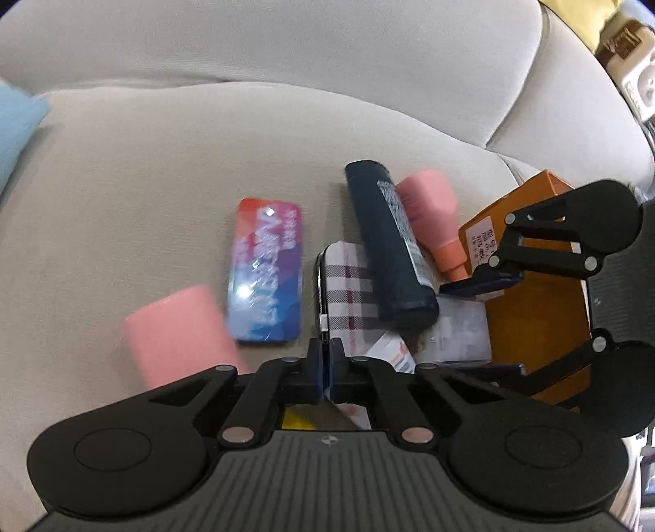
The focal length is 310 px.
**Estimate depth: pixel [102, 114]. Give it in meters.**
0.168

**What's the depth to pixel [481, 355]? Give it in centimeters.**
17.4

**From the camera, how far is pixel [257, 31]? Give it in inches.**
8.3

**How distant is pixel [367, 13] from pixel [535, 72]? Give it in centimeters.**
25.8

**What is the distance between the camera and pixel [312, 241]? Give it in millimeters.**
189

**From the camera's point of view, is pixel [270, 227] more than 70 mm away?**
Yes

